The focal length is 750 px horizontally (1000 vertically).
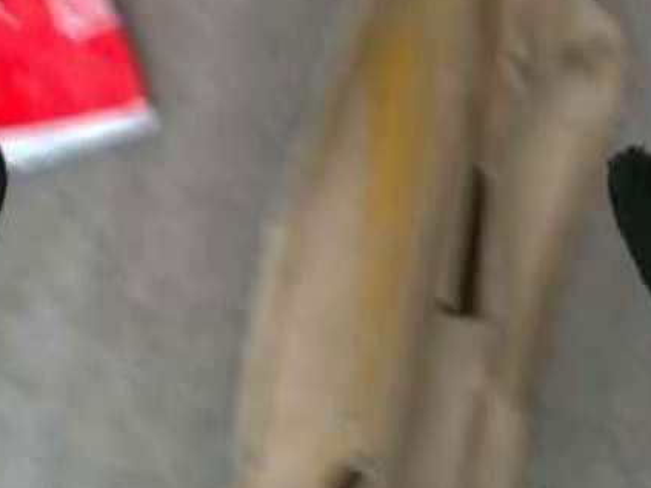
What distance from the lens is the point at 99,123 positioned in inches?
11.04

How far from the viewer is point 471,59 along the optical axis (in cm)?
20.1

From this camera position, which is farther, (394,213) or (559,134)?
(559,134)

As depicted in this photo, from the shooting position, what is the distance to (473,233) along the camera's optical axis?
225 millimetres

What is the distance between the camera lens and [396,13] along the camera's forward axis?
207 millimetres

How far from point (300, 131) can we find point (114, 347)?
99mm

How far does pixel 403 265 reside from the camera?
20.9 cm

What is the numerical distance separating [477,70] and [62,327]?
0.613 ft

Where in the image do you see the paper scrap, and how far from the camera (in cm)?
(419, 265), 20.9 cm

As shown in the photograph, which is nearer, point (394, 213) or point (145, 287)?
point (394, 213)

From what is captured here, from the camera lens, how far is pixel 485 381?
0.246 m

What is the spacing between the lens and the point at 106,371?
29.5 centimetres

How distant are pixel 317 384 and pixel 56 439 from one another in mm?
139

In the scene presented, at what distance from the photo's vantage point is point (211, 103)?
280 millimetres

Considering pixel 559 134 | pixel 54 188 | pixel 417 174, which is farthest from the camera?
pixel 54 188

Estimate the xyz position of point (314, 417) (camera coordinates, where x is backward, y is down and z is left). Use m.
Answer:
(-0.221, 0.038, 0.004)

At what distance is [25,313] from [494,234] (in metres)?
0.191

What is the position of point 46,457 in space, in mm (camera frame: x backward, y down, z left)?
(-304, 66, 116)
